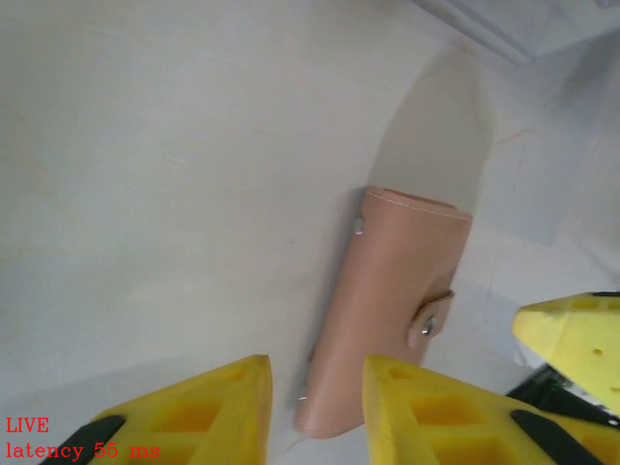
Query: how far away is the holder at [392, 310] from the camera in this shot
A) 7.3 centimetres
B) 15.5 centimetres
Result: B) 15.5 centimetres
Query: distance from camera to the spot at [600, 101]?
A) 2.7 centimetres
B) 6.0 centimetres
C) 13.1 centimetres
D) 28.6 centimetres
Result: D) 28.6 centimetres
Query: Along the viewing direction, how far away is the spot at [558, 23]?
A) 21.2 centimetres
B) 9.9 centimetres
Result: A) 21.2 centimetres
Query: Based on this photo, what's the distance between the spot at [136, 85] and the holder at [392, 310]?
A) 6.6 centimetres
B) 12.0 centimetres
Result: B) 12.0 centimetres
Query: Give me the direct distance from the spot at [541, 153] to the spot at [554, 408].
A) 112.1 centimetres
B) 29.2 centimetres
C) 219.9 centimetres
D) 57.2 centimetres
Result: B) 29.2 centimetres
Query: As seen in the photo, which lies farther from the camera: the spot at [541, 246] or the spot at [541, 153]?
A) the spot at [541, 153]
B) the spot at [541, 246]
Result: B) the spot at [541, 246]
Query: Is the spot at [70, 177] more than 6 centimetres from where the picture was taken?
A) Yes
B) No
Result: A) Yes
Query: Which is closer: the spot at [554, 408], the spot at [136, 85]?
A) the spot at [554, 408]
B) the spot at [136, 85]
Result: B) the spot at [136, 85]
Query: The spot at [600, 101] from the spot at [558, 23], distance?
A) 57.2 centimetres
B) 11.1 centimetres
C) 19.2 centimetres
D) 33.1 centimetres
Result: B) 11.1 centimetres
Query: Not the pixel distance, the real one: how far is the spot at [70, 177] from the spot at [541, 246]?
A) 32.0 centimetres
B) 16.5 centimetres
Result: A) 32.0 centimetres
